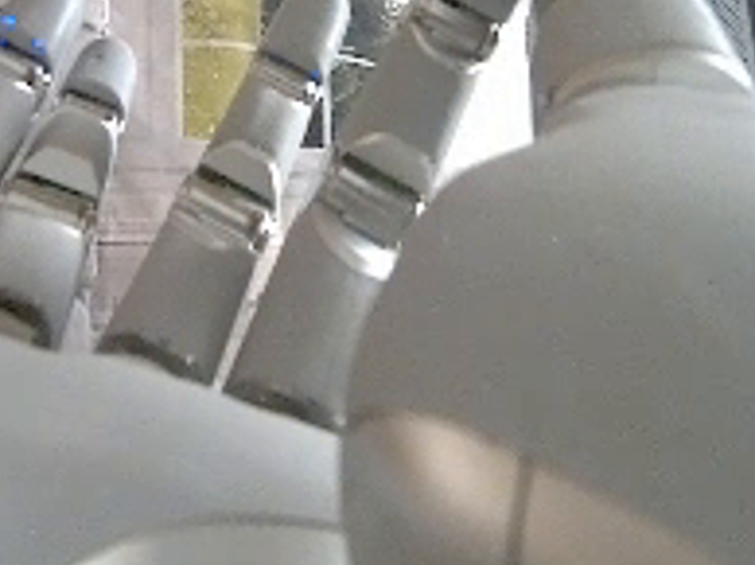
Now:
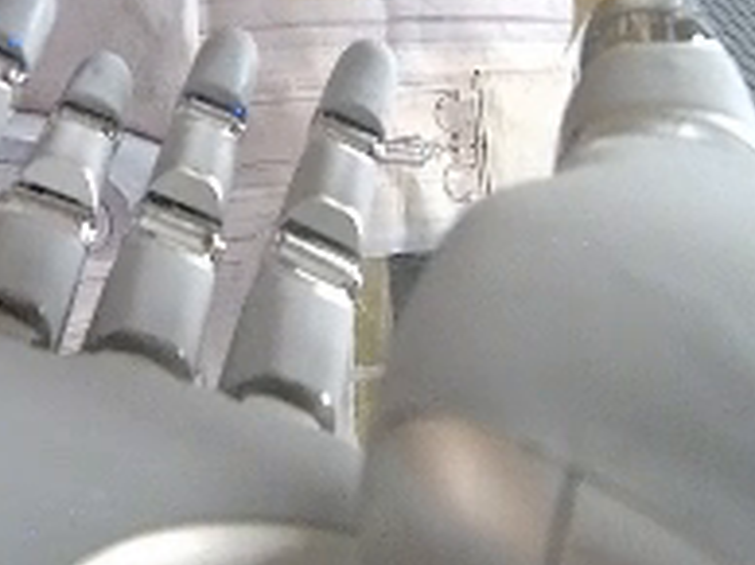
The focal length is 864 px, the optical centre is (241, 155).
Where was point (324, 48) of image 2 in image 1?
hidden
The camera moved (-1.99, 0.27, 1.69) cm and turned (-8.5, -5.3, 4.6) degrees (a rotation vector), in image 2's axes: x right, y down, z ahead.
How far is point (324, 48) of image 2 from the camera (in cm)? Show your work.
Same point in image 1: hidden, so can't triangulate
Estimated depth ≈ 65.6 cm
